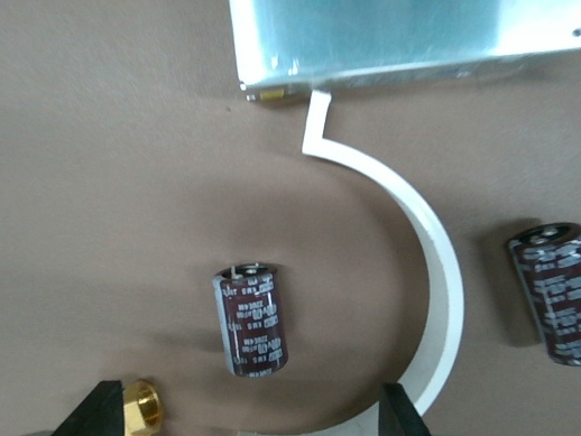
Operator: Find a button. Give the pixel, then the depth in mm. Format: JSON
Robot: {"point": null, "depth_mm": null}
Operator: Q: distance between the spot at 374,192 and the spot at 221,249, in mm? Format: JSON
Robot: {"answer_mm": 79}
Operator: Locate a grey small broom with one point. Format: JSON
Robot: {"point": null}
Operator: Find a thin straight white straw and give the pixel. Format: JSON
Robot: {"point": null}
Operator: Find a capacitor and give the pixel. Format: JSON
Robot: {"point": [251, 318]}
